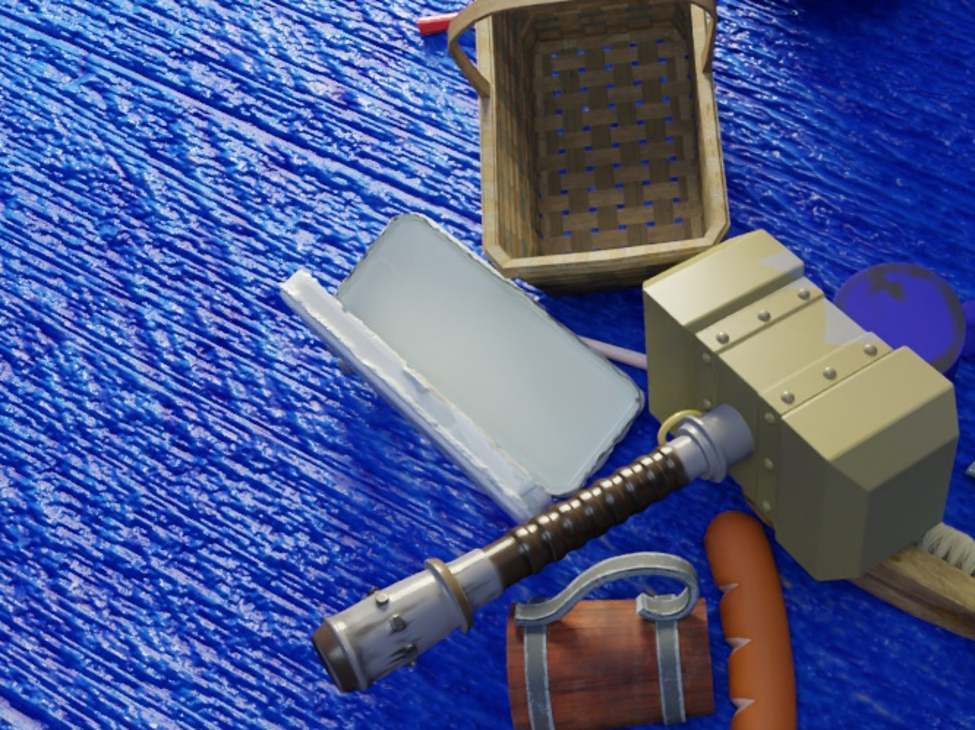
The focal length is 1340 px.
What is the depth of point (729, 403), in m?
0.65
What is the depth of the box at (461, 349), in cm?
80.4
